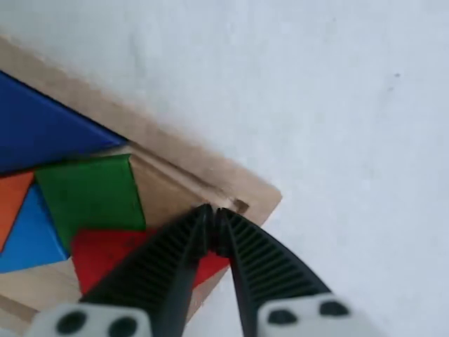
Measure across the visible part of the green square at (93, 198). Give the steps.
Real size ≈ 3.6 cm
Edges: (50, 211), (135, 186)
Size in pixels = √((135 − 50)² + (211 − 186)²) = 89 px
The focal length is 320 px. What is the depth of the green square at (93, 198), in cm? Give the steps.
Distance = focal length × real size ÷ size in pixels = 320 × 3.6 ÷ 89 = 12.9 cm
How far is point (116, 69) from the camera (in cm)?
11.7
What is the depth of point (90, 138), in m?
0.118
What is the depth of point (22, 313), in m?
0.160
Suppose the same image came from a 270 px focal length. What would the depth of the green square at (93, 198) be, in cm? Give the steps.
Distance = focal length × real size ÷ size in pixels = 270 × 3.6 ÷ 89 = 10.9 cm
